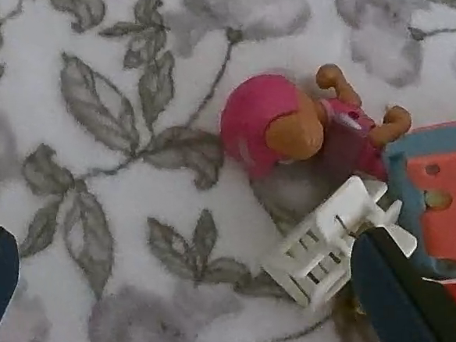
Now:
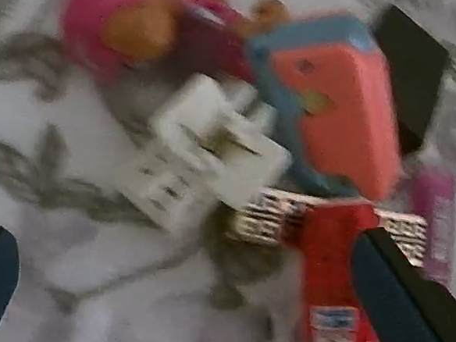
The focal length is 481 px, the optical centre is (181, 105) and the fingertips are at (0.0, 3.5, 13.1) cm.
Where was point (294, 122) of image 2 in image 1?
[419, 216]
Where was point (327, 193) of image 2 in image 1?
[436, 275]
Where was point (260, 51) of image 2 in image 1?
[395, 155]
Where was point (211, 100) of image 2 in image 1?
[360, 196]
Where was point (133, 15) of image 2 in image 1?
[290, 119]
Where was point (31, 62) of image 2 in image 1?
[189, 153]
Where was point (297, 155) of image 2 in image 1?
[419, 243]
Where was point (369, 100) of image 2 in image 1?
out of view
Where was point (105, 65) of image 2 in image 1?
[261, 162]
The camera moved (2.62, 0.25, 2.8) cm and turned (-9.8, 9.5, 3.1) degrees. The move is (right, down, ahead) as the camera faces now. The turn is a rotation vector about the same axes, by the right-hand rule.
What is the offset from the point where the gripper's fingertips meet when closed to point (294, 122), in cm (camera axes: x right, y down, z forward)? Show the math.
Match in image 1: (419, 216)
Lens distortion: too large to triangulate
Depth ≈ 15.3 cm
Right of the camera = (x - centre x) · depth / focal length = (294 - 181) · 15.3 / 481 = 3.6 cm
Down from the camera = (y - centre y) · depth / focal length = (122 - 105) · 15.3 / 481 = 0.5 cm
Offset = (right, down, depth) - fingertips = (3.6, 0.5, 15.3) - (0.0, 3.5, 13.1) = (3.6, -3.0, 2.2) cm
Between the fingers? no
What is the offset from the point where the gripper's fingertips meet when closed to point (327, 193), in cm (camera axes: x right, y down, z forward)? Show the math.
Match in image 1: (436, 275)
Lens distortion: too large to triangulate
Depth ≈ 17.1 cm
Right of the camera ≈ 5.4 cm
Down from the camera ≈ 3.3 cm
Offset = (right, down, depth) - fingertips = (5.4, 3.3, 17.1) - (0.0, 3.5, 13.1) = (5.4, -0.2, 4.0) cm
Between the fingers? no
